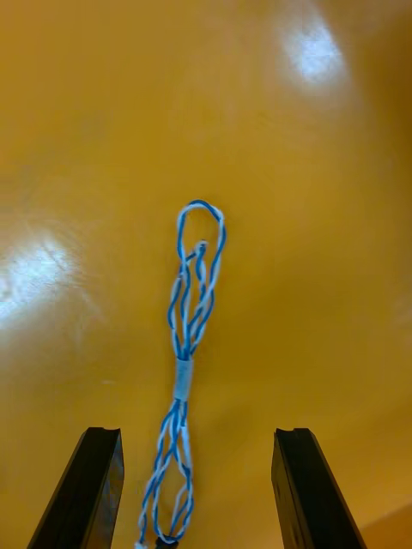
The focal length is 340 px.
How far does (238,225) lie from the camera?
12.2cm

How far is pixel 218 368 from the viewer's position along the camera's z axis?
134mm

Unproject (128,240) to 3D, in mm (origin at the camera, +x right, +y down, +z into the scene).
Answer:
(-26, -12, 124)

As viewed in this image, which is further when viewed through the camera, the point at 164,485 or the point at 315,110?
the point at 164,485

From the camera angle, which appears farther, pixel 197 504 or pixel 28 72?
pixel 197 504

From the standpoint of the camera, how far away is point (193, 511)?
5.90 inches

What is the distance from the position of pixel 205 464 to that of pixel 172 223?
0.338ft

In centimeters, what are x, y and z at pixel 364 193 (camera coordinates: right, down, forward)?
(5.8, -2.8, 11.9)

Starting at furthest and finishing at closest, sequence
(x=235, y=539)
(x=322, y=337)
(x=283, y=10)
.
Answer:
(x=235, y=539) > (x=322, y=337) > (x=283, y=10)

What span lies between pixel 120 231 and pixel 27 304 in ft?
0.15

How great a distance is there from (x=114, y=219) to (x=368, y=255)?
3.68 inches

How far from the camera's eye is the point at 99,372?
0.14 metres

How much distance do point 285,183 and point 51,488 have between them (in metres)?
0.16

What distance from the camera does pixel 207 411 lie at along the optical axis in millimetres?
139

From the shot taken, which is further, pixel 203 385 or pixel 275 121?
pixel 203 385

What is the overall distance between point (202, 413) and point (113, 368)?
4.1 cm

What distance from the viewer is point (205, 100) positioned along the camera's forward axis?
11.3cm

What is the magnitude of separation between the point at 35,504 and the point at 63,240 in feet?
0.40

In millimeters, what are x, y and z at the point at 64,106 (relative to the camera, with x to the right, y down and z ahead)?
(-46, -57, 115)

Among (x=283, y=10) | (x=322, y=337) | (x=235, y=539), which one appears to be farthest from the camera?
(x=235, y=539)

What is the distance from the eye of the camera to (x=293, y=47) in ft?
0.36

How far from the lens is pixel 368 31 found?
4.24 inches

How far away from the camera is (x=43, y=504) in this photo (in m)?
0.15
